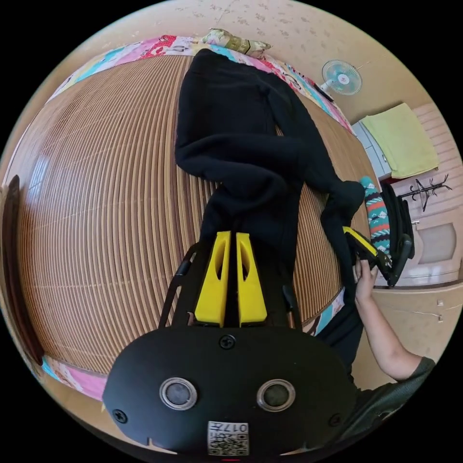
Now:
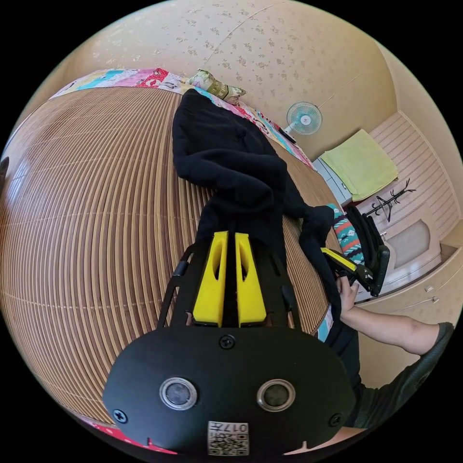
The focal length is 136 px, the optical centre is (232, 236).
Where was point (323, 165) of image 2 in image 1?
[364, 130]
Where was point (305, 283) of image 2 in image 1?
[318, 264]
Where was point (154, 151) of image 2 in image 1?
[162, 128]
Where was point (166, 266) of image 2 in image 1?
[177, 246]
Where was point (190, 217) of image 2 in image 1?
[199, 196]
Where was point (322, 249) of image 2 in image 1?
[345, 228]
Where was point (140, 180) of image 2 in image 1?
[148, 163]
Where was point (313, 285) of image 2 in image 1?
[327, 267]
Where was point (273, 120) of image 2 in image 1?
[306, 75]
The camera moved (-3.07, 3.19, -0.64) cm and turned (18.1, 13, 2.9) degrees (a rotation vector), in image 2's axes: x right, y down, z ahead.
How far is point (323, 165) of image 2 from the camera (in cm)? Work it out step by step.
Same point in image 1: (364, 130)
Lens distortion: too large to triangulate
Estimated depth: about 181.7 cm
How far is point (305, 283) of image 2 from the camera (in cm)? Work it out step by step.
Same point in image 1: (318, 264)
Lens distortion: too large to triangulate
Estimated depth: about 26.6 cm
